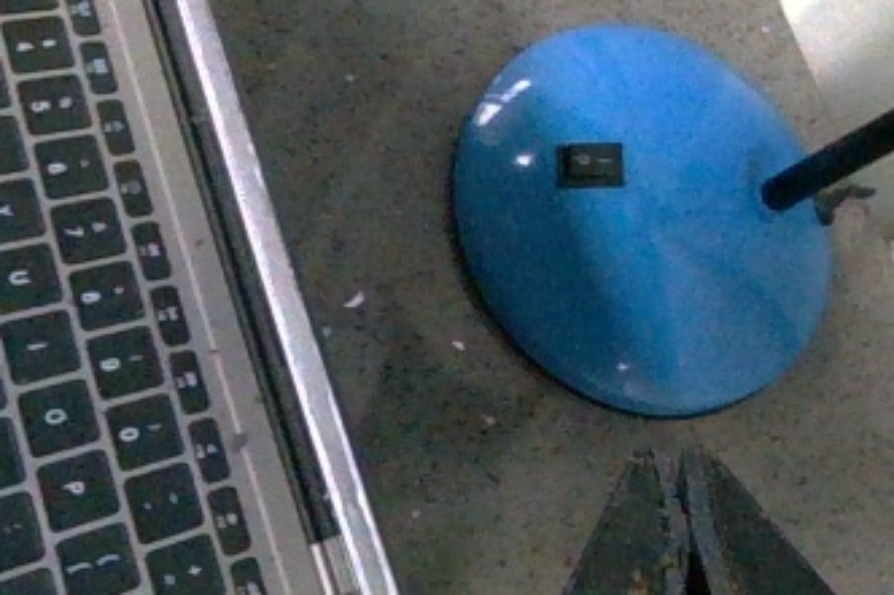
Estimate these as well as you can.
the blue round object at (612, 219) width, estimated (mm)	102
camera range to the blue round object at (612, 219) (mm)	335
